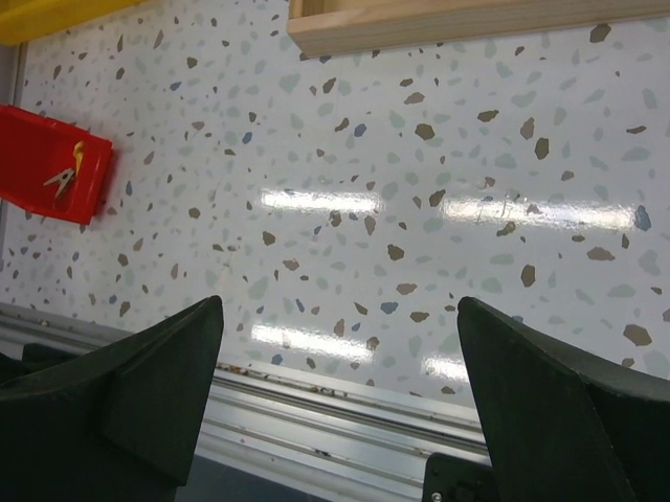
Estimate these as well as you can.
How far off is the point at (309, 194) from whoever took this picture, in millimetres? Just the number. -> 467
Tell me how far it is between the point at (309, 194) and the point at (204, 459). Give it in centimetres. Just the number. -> 34.5
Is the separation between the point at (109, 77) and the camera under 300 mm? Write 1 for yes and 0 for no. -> 0
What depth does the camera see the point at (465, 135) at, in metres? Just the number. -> 0.408
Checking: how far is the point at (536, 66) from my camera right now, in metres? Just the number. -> 0.387
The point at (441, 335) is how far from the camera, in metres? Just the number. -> 0.406
